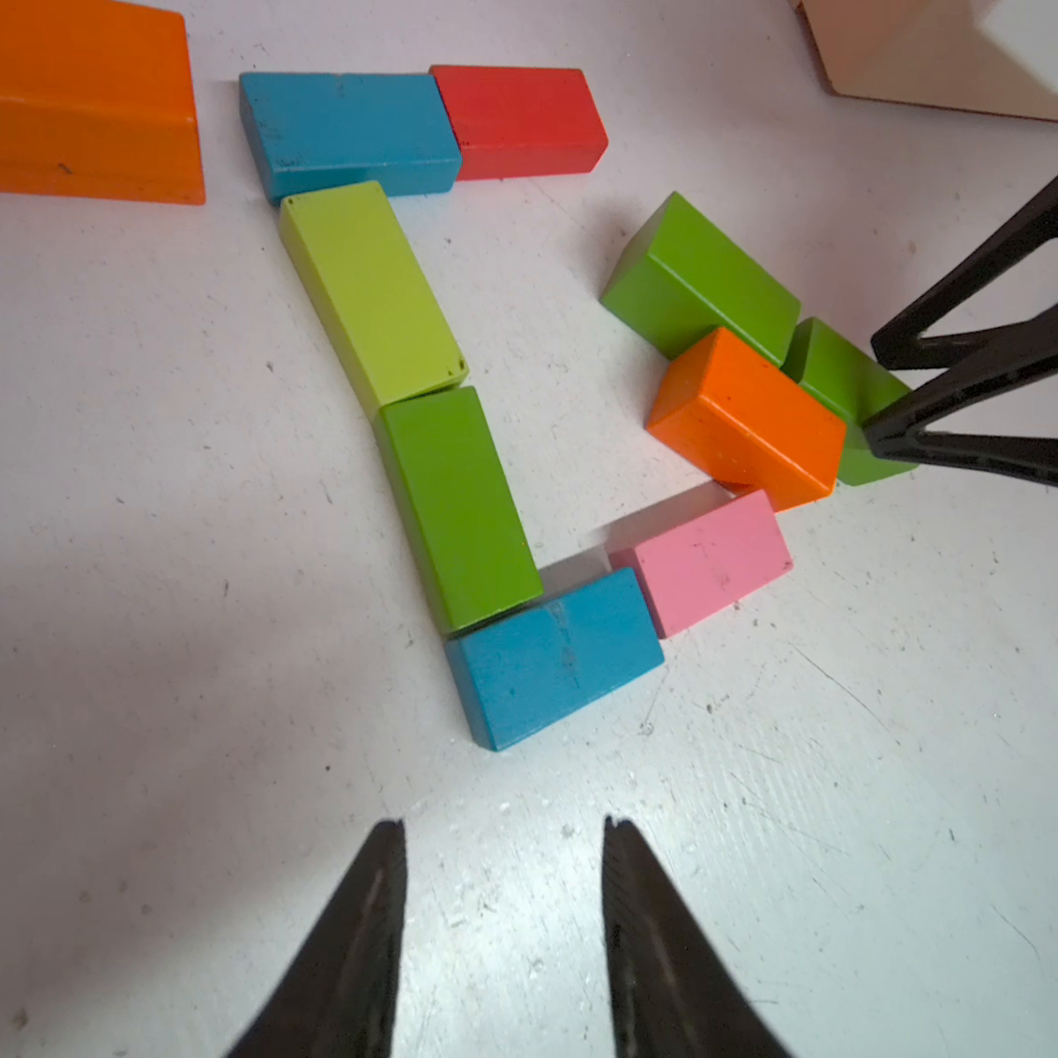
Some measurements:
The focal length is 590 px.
**I'm about to grab the small pink rectangular painted block at pixel x=711, y=560. How wide is it?**
2.8 cm

**How far is it from the orange block at pixel x=34, y=97 over to the lime green oblong block at pixel x=687, y=284?**
17.4 cm

